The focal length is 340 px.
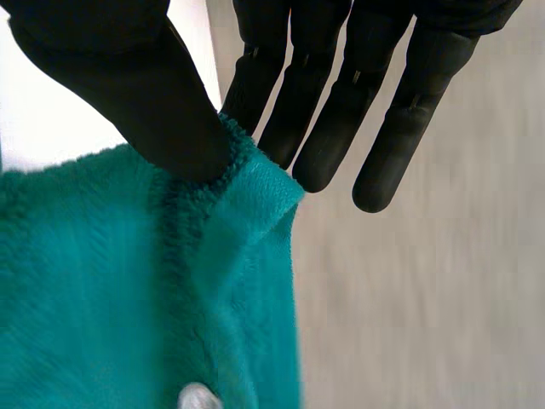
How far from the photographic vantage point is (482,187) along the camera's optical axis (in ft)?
1.817

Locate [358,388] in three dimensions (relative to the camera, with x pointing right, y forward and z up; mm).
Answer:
(151, 569, -319)

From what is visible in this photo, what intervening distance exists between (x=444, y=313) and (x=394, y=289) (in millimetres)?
85

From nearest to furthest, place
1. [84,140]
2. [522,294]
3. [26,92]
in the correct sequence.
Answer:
[26,92] < [84,140] < [522,294]

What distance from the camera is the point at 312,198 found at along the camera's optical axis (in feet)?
2.074

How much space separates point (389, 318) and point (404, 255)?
4.33 inches

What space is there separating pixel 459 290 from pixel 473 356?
4.08 inches

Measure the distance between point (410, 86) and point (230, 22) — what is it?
0.721 metres

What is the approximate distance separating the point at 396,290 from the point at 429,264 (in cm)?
7.1

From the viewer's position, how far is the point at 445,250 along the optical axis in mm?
558

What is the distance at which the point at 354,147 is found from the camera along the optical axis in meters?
0.622

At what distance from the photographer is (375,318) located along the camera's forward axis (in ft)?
1.889

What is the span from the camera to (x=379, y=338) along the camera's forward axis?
57.0 cm

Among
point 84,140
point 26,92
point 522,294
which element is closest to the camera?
point 26,92

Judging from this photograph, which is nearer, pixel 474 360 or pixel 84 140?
pixel 84 140

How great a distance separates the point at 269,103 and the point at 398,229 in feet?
1.144

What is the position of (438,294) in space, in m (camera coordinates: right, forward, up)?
(0.281, 0.553, -0.154)

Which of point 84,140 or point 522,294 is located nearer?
point 84,140

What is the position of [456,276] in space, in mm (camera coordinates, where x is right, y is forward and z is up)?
(307, 549, -123)

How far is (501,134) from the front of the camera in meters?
0.556

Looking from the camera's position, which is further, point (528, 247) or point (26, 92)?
point (528, 247)

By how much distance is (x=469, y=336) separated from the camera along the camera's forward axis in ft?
1.747

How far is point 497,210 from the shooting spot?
0.544 m
